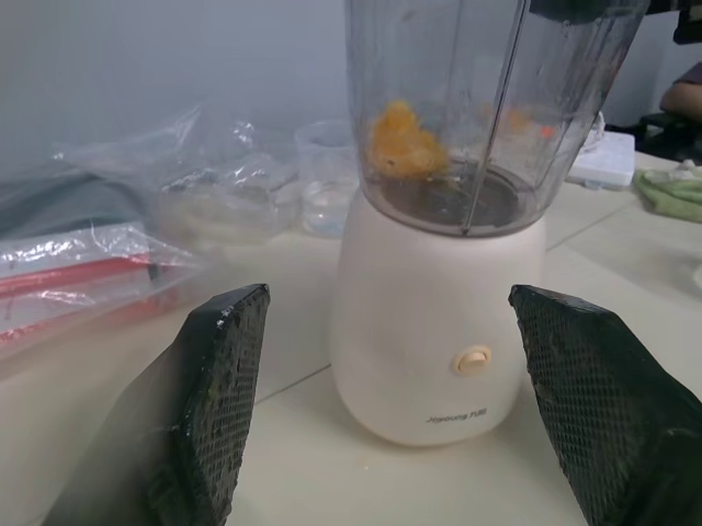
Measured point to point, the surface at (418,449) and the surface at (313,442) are 0.068 m apart.
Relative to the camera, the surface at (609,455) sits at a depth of 0.066 m.
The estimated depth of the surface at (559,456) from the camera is 0.081 m.
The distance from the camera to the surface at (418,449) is 0.277 m.
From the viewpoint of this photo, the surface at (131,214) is 0.432 m away.
